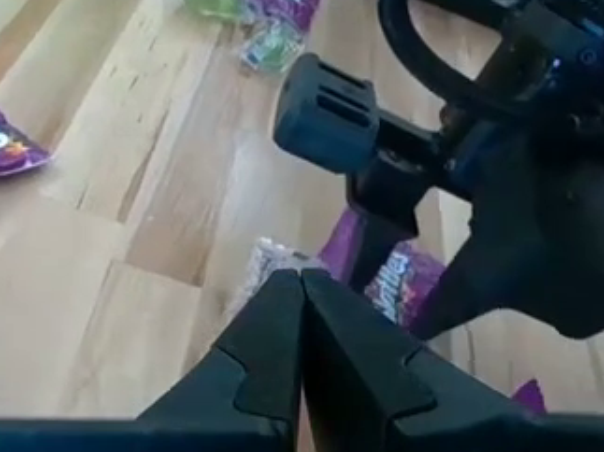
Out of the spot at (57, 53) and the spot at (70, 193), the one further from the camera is the spot at (57, 53).
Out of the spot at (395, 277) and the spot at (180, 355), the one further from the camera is the spot at (395, 277).
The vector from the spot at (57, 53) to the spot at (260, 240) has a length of 0.16 meters.
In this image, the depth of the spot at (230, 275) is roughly 0.29 meters.
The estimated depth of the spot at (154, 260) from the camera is 0.28 meters.
